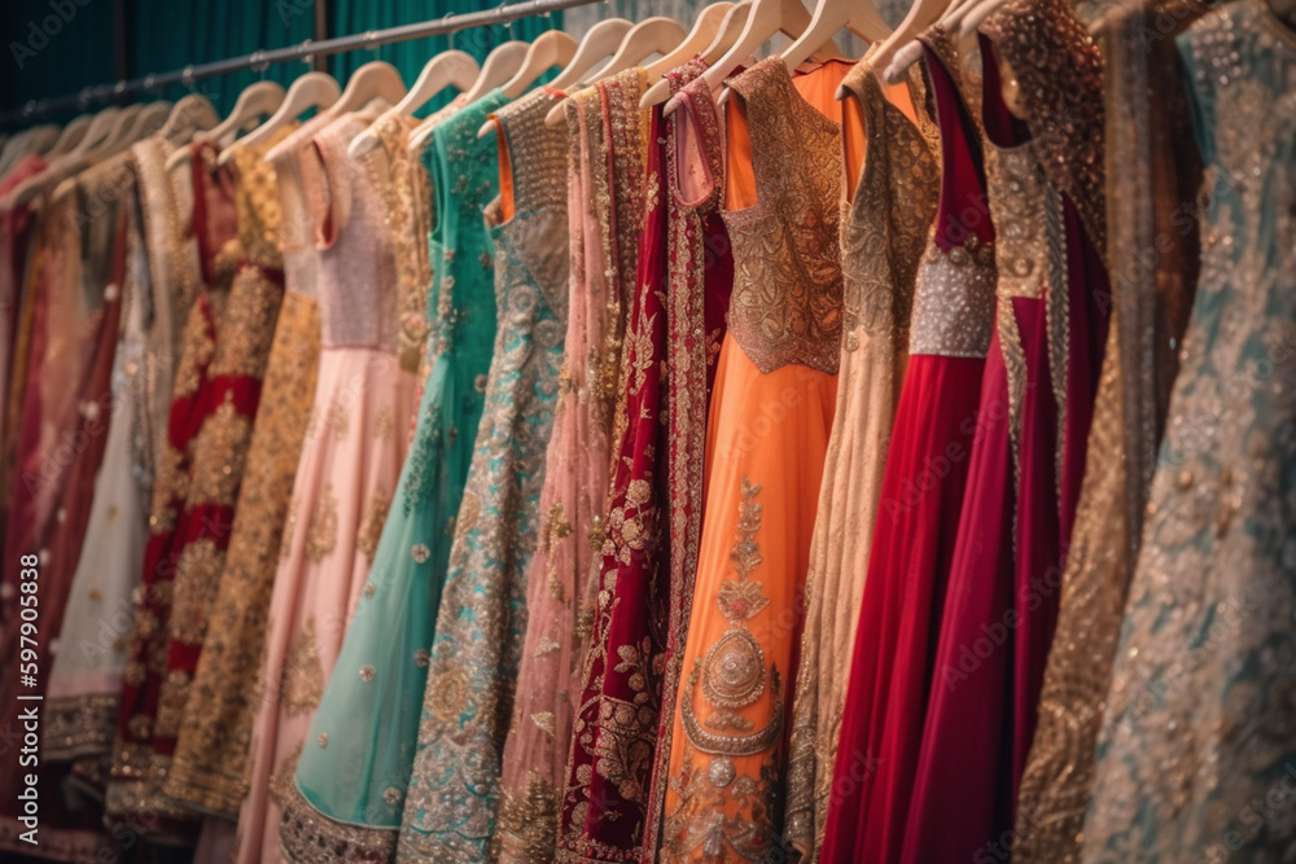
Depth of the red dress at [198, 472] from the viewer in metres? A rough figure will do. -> 3.1 m
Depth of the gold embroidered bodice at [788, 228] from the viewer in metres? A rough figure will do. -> 2.5 m
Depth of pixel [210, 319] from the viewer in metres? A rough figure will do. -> 3.2 m
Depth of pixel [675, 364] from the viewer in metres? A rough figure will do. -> 2.5 m
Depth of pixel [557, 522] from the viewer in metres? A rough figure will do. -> 2.6 m
